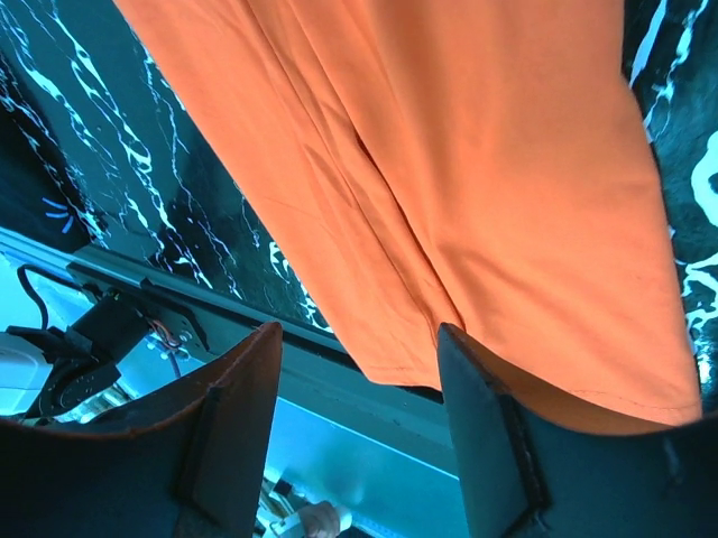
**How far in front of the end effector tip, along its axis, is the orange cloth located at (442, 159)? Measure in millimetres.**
75

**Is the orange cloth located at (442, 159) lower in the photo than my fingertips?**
no

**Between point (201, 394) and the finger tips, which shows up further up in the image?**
the finger tips

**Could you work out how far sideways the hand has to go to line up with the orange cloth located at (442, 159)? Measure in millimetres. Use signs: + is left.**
-35

